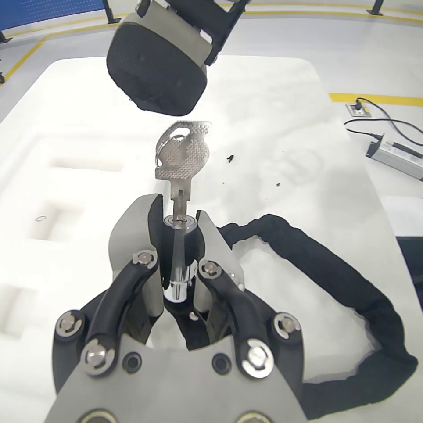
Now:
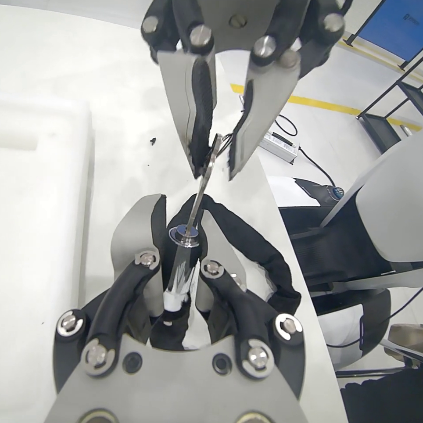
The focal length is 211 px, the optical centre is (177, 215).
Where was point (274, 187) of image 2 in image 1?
[393, 210]
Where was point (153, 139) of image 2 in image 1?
[230, 157]
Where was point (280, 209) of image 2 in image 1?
[399, 239]
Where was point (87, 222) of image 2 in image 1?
hidden
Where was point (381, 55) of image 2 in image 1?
out of view
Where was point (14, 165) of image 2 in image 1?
[103, 183]
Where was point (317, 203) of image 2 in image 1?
out of view
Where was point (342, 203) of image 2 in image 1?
out of view
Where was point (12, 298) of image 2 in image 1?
[83, 295]
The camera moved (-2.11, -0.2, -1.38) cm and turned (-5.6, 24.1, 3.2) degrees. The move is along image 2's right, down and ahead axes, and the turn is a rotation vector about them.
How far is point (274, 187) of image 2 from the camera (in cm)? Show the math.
In image 1: (393, 210)
Lens distortion: too large to triangulate
Estimated depth ~ 67.1 cm
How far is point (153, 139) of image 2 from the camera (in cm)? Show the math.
In image 1: (230, 157)
Lens distortion: small
With the camera's turn undone = (230, 157) rotated by (5.6, -24.1, -3.2) degrees = (136, 134)
Disparity in x = 136 - 153 = -17 px
Pixels from centre = 136 - 177 = -41 px
Depth = (focal length * move right - pixels from centre * move ahead) / disparity = (211 * (-2.11) - (-41) * (-1.38)) / (-17) = (-445.21 - 56.58) / (-17) = -501.79 / (-17) = 29.5 cm
